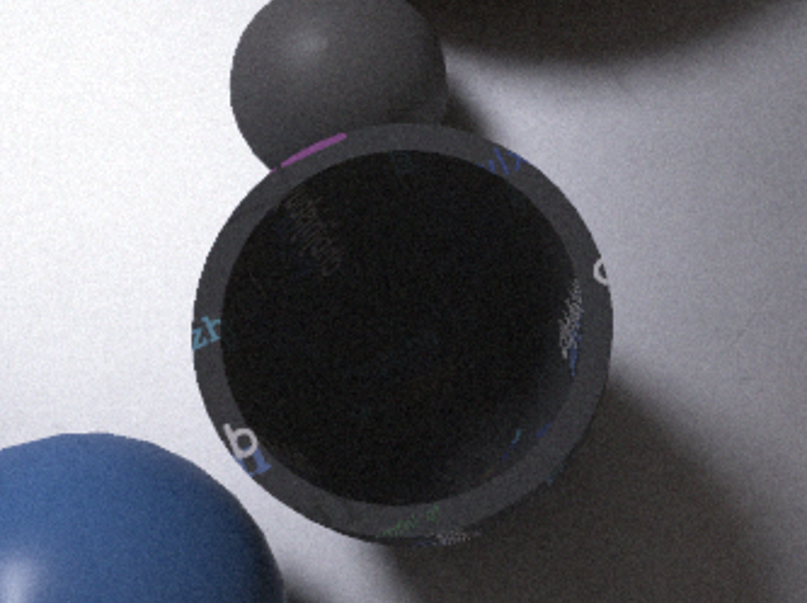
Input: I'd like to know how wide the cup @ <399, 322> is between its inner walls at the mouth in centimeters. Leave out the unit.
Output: 5.3
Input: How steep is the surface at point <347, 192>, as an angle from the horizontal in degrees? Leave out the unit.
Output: 88
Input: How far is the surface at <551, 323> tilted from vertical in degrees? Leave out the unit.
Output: 11
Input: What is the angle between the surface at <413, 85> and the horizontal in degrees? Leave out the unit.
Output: 54
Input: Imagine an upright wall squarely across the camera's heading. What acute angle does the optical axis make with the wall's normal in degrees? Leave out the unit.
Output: 75
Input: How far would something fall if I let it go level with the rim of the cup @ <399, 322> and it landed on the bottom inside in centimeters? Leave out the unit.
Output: 6.2
